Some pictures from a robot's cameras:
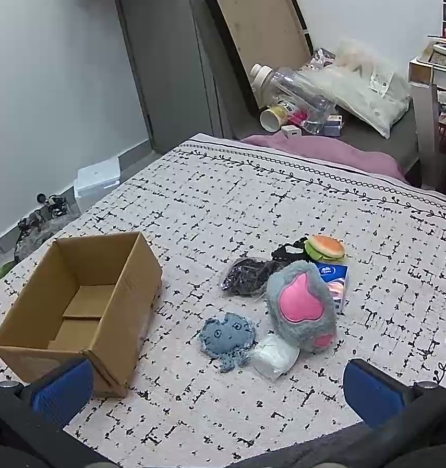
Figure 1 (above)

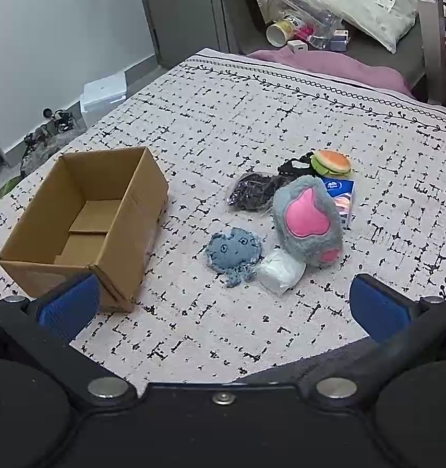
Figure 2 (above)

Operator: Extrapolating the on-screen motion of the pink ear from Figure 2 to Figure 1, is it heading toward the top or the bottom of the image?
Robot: the bottom
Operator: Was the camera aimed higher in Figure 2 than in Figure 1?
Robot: no
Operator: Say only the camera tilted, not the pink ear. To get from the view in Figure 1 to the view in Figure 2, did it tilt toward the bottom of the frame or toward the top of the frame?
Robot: toward the bottom of the frame
